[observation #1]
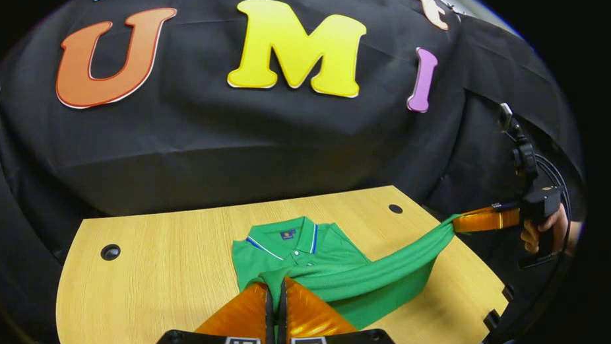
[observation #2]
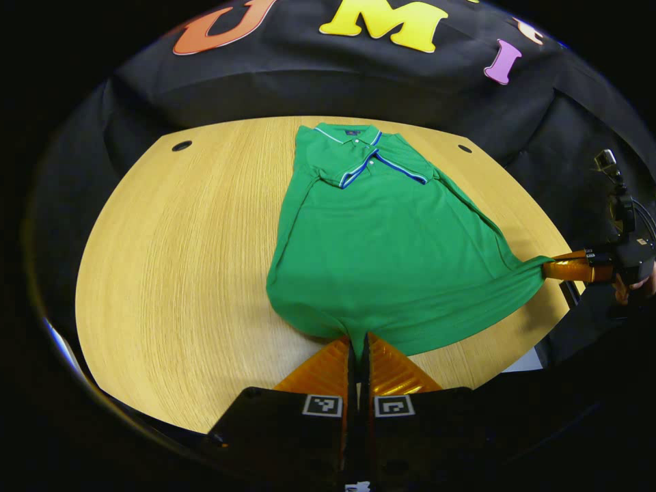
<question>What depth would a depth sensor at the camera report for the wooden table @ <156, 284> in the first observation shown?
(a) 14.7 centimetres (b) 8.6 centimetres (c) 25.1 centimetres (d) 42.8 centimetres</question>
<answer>c</answer>
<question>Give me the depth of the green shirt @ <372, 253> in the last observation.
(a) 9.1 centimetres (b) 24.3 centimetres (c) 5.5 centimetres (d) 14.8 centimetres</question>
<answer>b</answer>
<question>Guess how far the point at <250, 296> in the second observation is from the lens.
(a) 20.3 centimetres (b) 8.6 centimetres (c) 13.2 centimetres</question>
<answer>a</answer>
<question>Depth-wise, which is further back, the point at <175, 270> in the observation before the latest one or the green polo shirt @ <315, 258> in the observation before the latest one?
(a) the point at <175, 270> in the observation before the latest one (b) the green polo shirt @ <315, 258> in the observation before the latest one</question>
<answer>b</answer>
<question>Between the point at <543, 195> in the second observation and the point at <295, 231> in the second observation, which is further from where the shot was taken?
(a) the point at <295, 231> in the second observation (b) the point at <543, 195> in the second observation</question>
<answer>b</answer>
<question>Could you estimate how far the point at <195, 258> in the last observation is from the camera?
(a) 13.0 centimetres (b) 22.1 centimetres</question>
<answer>b</answer>
